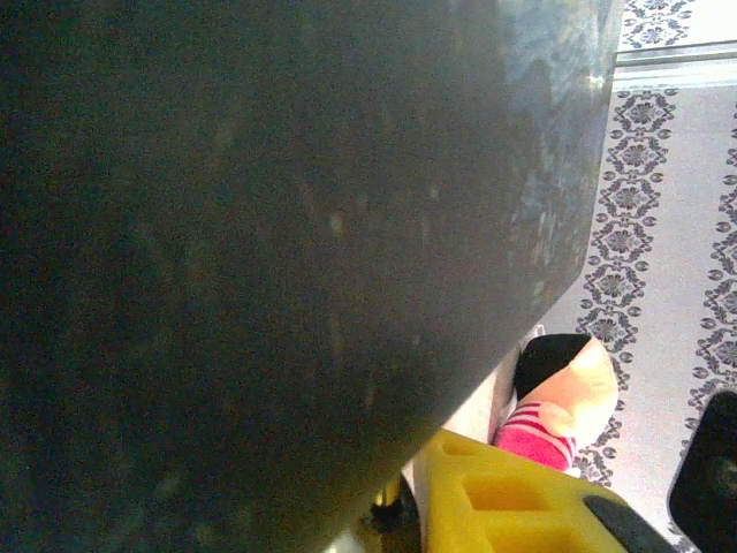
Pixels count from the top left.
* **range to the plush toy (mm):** 414
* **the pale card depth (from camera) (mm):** No pale card visible
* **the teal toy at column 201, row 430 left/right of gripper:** Not in the image
